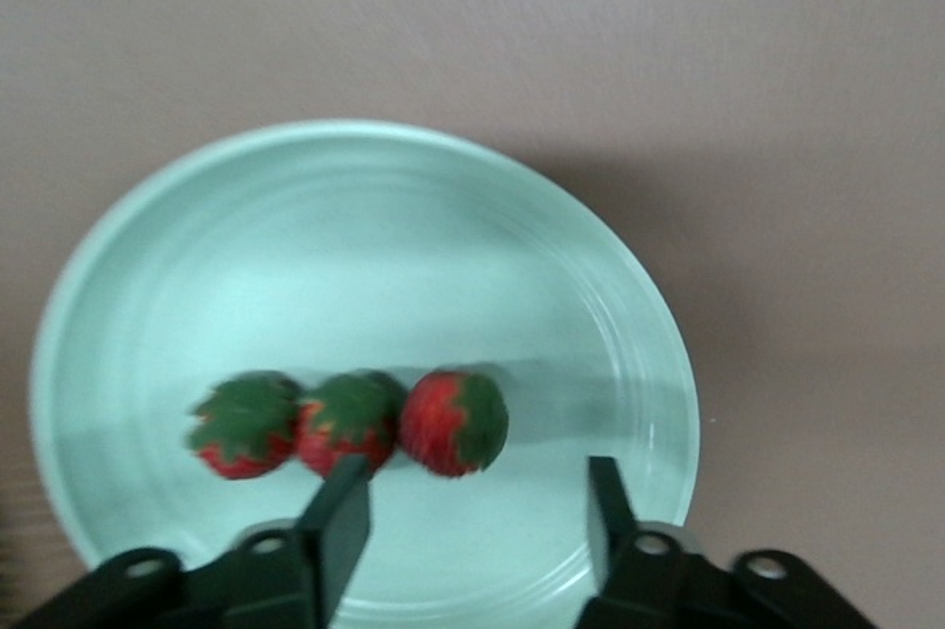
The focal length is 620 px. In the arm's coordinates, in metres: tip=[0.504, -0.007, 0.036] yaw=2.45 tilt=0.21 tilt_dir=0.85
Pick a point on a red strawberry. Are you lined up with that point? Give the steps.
Red strawberry: pixel (455, 412)
Spot straight below the gripper: (480, 447)
Gap right in the picture ≈ -0.008 m
Gap up in the picture ≈ 0.011 m
Picture right, in the arm's axes = (cos(yaw), sin(yaw)) = (cos(2.45), sin(2.45)) = (-0.770, 0.638)
Picture up, in the arm's axes = (-sin(yaw), cos(yaw)) = (-0.638, -0.770)
Move = gap right * picture right + gap up * picture up = -0.008 * (-0.770, 0.638) + 0.011 * (-0.638, -0.770) = (-0.001, -0.014) m
Target = tip + move = (0.504, -0.007) + (-0.001, -0.014) = (0.503, -0.021) m
Distance to move = sqrt((-0.001)^2 + (-0.014)^2) = 0.014 m
Lined up (within 0.02 m)? 0.014 < 0.02, so yes
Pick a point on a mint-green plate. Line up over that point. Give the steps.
Mint-green plate: pixel (313, 249)
Spot straight below the gripper: (480, 447)
Gap right in the picture ≈ -0.051 m
Gap up in the picture ≈ 0.054 m
Picture right, in the arm's axes = (cos(yaw), sin(yaw)) = (cos(2.45), sin(2.45)) = (-0.770, 0.638)
Picture up, in the arm's axes = (-sin(yaw), cos(yaw)) = (-0.638, -0.770)
Move = gap right * picture right + gap up * picture up = -0.051 * (-0.770, 0.638) + 0.054 * (-0.638, -0.770) = (0.005, -0.074) m
Target = tip + move = (0.504, -0.007) + (0.005, -0.074) = (0.509, -0.081) m
Distance to move = sqrt(0.005^2 + (-0.074)^2) = 0.074 m
Lined up before the move (within 0.02 m)? 0.074 >= 0.02, so no
